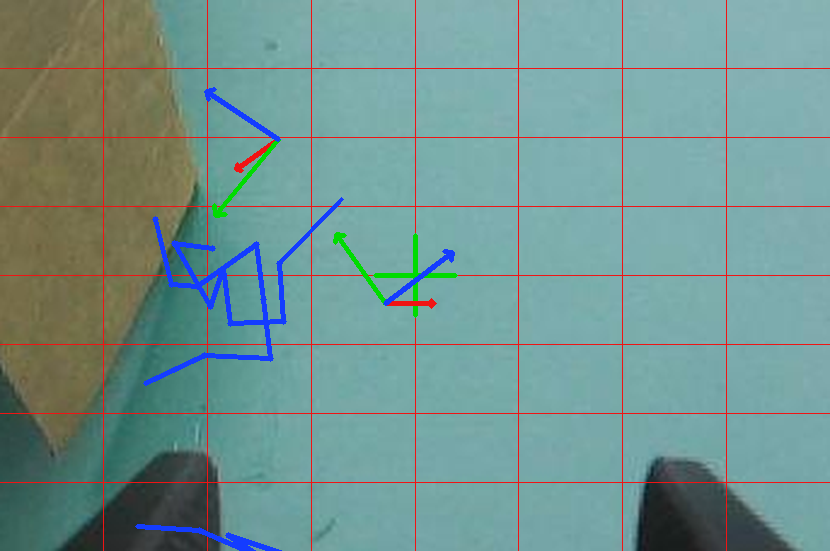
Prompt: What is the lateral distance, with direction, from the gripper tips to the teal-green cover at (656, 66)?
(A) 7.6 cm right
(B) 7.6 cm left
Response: A

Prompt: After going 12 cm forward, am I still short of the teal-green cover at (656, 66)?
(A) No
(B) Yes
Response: B

